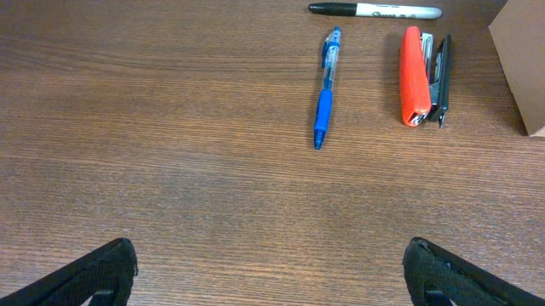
**Question:** Of the two upright gridlines in a rule-of-thirds overlay, which one, left or right, is more distant from the orange stapler near (420, 76)? Return JSON.
**Answer:** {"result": "left"}

**Question:** If the image were flipped only top to bottom, which side of the orange stapler near (420, 76) would the blue pen near (324, 87) be on, right or left? Return JSON.
**Answer:** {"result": "left"}

